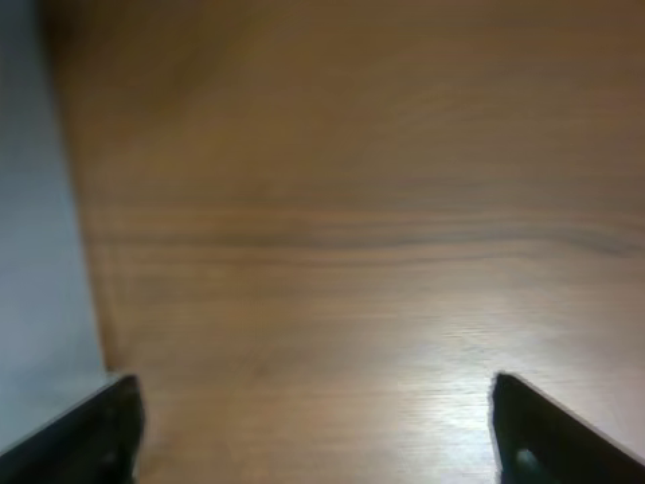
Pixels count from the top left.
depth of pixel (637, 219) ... 226 mm
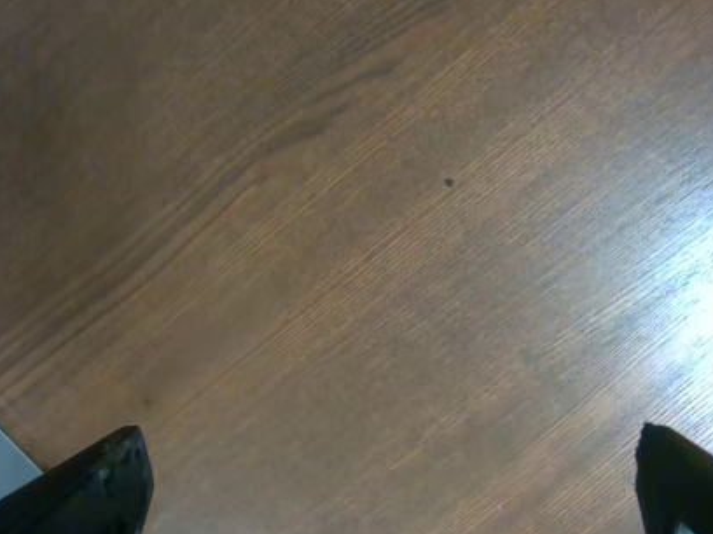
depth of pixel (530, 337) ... 324 mm
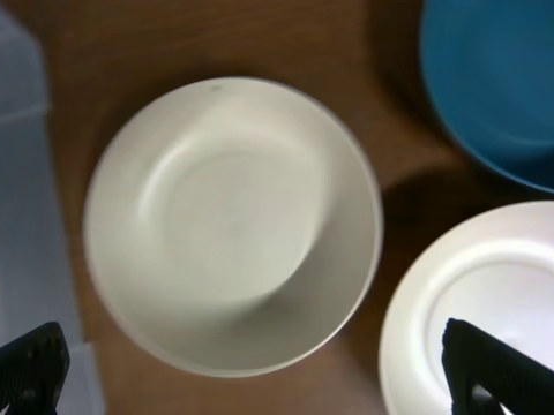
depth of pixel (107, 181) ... 262 mm
